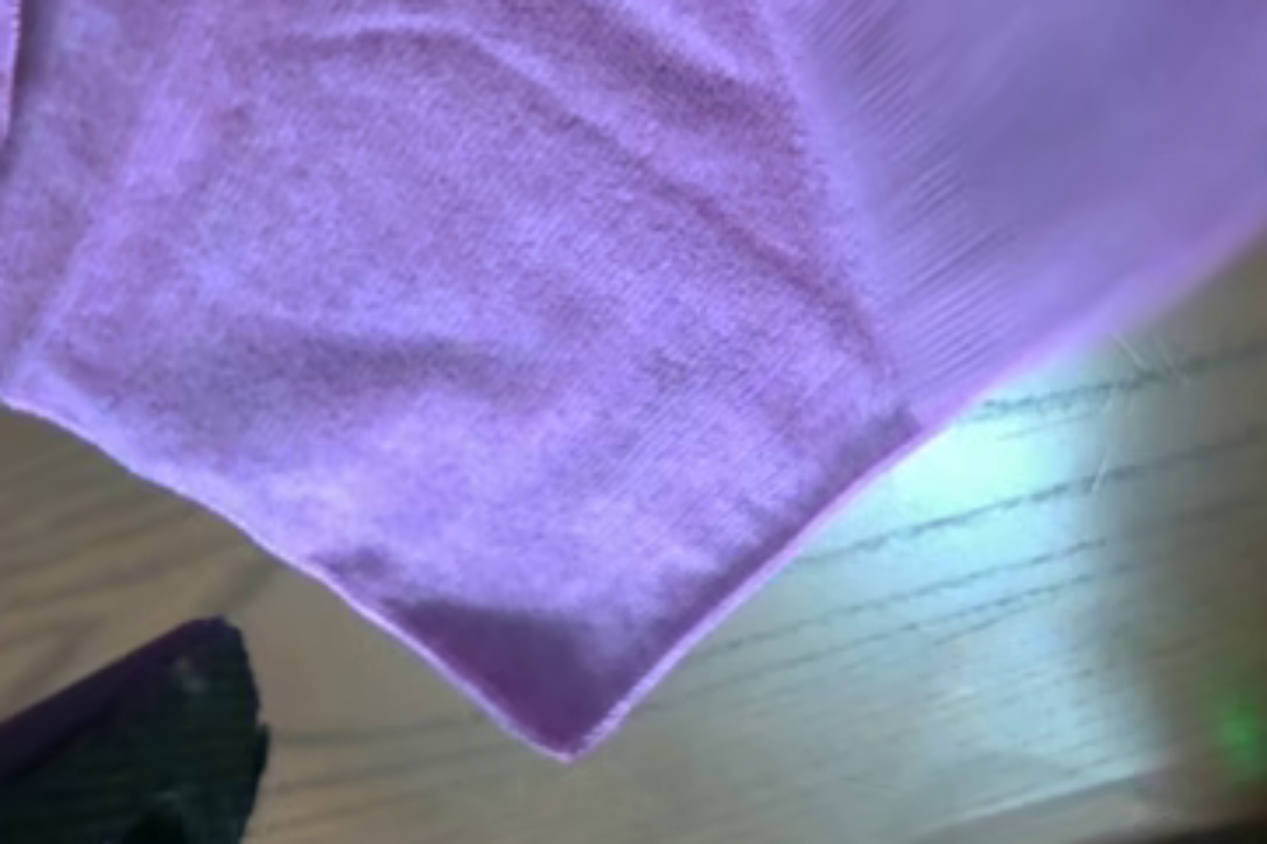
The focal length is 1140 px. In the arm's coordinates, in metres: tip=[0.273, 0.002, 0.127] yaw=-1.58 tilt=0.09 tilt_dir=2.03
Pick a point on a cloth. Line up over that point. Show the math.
Cloth: pixel (505, 78)
Spot straight below the gripper: (847, 161)
Offset right in the picture ≈ -0.067 m
Offset up in the picture ≈ 0.010 m
Picture right, in the arm's axes = (cos(yaw), sin(yaw)) = (cos(-1.58), sin(-1.58)) = (-0.009, -1.000)
Picture up, in the arm's axes = (-sin(yaw), cos(yaw)) = (1.000, -0.009)
Move = offset right × picture right + offset up × picture up = -0.067 × (-0.009, -1.000) + 0.010 × (1.000, -0.009) = (0.011, 0.067) m
New position = tip + move = (0.273, 0.002) + (0.011, 0.067) = (0.284, 0.069) m
Length of the move = √(0.011² + 0.067²) = 0.068 m
Already lined up (within 0.02 m)? 0.068 ≥ 0.02, so no
